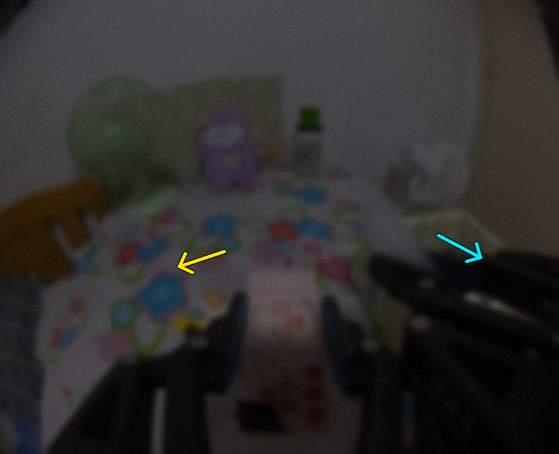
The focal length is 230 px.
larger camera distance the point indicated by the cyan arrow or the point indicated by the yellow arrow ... The point indicated by the yellow arrow.
